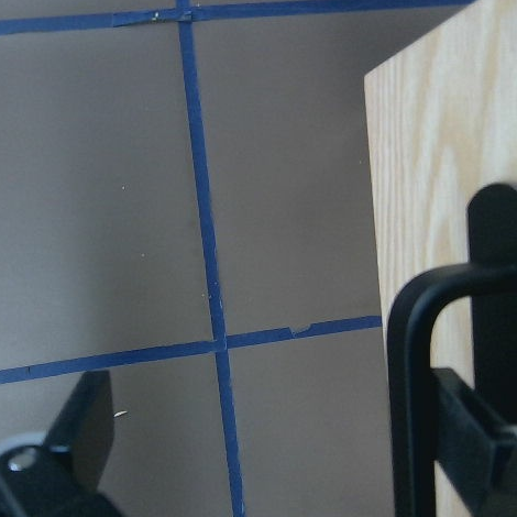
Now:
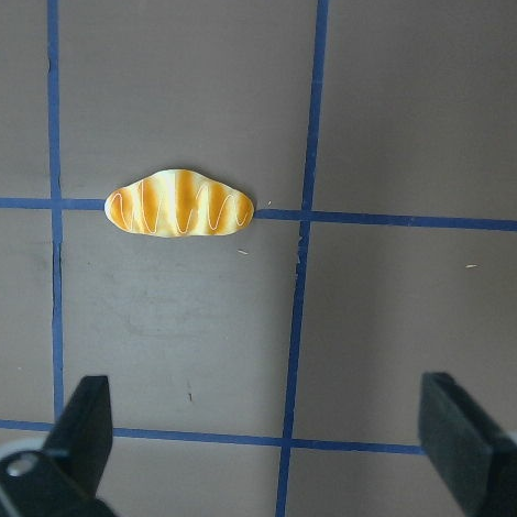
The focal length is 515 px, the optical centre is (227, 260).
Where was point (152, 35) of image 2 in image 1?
out of view
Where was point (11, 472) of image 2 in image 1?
on the gripper
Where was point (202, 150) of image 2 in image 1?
out of view
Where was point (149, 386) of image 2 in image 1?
out of view
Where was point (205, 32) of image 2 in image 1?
out of view
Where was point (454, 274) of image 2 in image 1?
hidden
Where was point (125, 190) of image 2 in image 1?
out of view
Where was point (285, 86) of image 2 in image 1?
out of view
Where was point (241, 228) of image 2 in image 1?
out of view
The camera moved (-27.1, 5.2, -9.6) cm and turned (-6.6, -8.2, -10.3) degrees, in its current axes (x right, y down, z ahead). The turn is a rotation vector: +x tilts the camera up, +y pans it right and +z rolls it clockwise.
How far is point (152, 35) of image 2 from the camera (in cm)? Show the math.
Same point in image 1: out of view, so can't triangulate
Depth by eye ≈ 46.1 cm
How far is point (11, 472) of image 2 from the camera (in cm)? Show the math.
Same point in image 1: it moves with the camera, so can't triangulate
Depth by eye ≈ 9.5 cm
